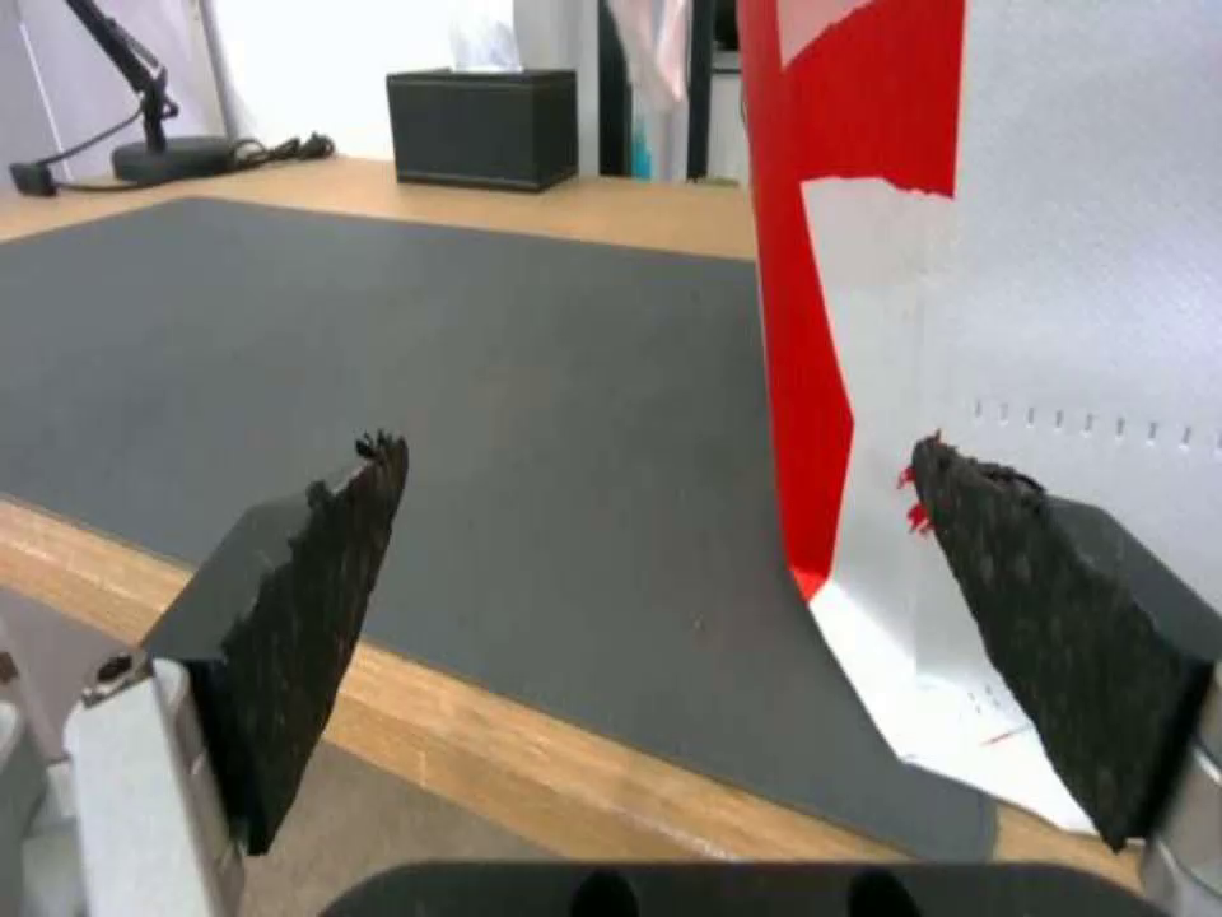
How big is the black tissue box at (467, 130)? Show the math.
True size ≈ 22.7 cm
Opposite edges: (392, 130), (575, 130)
Size in pixels = 575 - 392 = 183 px
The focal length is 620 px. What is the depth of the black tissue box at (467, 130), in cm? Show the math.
Distance from the camera = focal length * true size / size in pixels = 620 * 22.7 / 183 = 76.9 cm
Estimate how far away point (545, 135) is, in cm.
72.7
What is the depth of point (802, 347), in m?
0.20
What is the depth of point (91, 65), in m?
1.02
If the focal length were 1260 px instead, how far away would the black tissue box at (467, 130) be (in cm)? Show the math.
Distance from the camera = focal length * true size / size in pixels = 1260 * 22.7 / 183 = 156.3 cm
